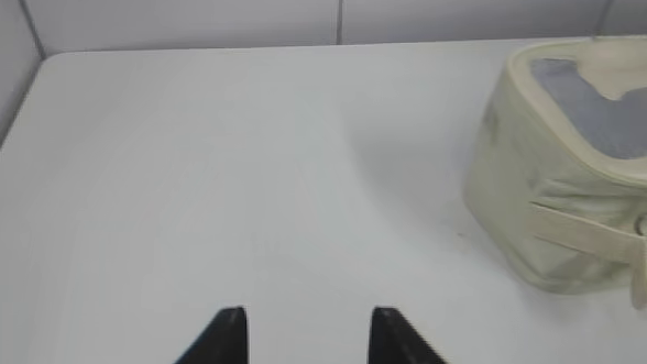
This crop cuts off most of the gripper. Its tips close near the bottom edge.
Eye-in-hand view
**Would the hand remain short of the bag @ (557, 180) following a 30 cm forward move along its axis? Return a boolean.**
False

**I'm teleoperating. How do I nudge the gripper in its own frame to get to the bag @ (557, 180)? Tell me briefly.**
It's 17.4 cm right, 4.7 cm down and 25.3 cm forward.

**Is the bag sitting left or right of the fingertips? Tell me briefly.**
From what I can see, right.

